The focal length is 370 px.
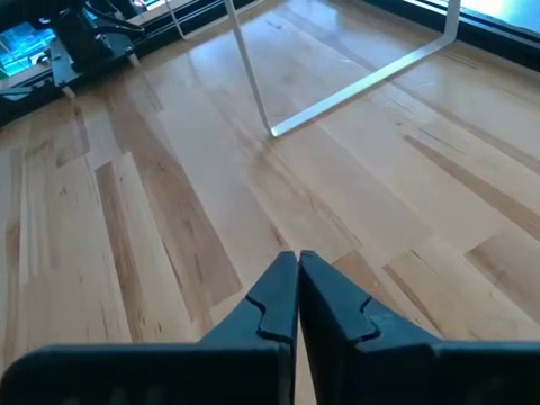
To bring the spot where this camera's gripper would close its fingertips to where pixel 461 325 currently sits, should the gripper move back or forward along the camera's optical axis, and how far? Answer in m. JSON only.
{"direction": "forward", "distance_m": 0.102}

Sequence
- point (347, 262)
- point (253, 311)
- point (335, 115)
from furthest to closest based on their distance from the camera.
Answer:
point (335, 115), point (347, 262), point (253, 311)

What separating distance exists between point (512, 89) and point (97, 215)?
0.399 m

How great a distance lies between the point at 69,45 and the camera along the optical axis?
1.688 ft

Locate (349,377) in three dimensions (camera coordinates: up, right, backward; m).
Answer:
(-0.029, 0.013, -0.061)

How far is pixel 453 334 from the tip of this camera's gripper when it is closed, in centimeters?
15.0

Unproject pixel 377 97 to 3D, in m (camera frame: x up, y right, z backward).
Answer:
(0.104, 0.106, -0.361)

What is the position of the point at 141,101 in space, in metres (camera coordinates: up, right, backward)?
(0.131, -0.168, -0.474)

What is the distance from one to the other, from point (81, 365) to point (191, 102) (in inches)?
17.11

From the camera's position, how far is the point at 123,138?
427 millimetres

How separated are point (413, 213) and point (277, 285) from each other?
213 millimetres

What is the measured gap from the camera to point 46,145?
1.513ft

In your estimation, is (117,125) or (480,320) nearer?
(480,320)

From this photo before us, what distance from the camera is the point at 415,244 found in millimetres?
251

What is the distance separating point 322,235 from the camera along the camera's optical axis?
0.274 metres

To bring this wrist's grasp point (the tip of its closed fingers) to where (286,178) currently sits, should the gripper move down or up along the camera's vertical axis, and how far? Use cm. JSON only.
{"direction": "up", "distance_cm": 4.0}

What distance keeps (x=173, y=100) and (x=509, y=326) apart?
40.7cm

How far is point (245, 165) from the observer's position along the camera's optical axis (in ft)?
1.130

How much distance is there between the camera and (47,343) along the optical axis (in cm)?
27.3

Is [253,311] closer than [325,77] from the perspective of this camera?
Yes

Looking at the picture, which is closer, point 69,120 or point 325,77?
point 325,77

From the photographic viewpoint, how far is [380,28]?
1.449ft

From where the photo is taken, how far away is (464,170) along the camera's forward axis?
280 millimetres

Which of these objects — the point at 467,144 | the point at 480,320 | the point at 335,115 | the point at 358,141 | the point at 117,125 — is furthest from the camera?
the point at 117,125

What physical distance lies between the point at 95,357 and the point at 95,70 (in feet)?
1.921

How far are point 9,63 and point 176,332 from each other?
3102mm

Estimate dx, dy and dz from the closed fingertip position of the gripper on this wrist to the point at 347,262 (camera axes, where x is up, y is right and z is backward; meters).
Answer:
(-0.023, 0.044, -0.146)
